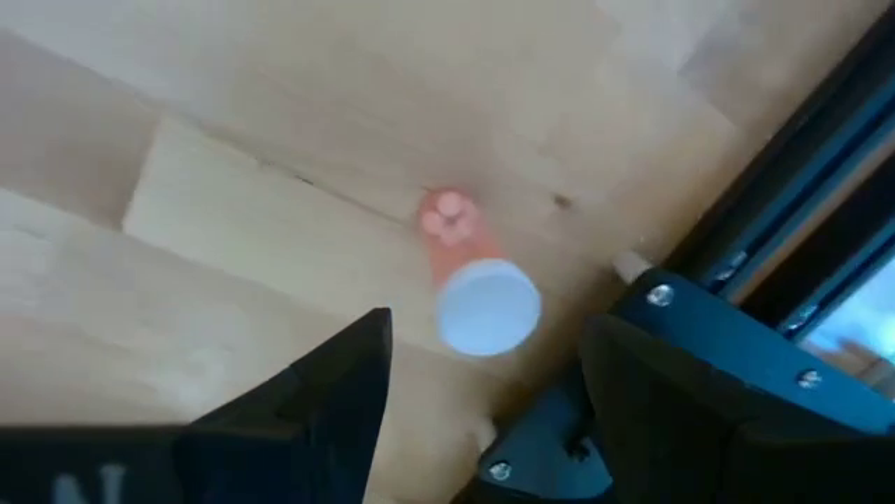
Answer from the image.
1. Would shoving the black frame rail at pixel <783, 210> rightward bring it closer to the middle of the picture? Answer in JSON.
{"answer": "no"}
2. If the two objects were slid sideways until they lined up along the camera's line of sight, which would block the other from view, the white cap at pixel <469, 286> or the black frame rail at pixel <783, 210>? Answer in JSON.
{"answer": "the white cap"}
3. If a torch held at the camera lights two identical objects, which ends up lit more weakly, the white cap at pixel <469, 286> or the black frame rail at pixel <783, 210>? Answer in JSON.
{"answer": "the black frame rail"}
